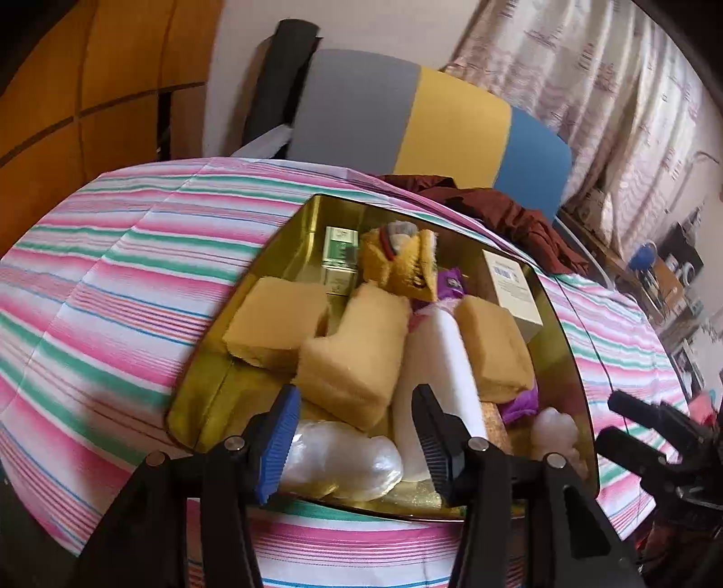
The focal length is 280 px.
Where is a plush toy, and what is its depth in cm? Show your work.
Location: (399, 262)
Edges: (358, 263), (435, 261)
Span in pixels = sqrt((435 - 358)^2 + (263 - 261)^2) = 77 px
Physical span: about 6.2 cm
Distance from the camera = focal length * physical span / span in pixels = 280 * 6.2 / 77 = 22.5 cm
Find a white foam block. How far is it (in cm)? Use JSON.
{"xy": [436, 362], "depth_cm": 15.2}
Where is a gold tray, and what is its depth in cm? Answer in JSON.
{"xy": [211, 357], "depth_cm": 14.4}
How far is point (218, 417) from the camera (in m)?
0.15
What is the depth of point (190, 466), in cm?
6.7
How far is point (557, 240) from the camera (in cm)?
49.2
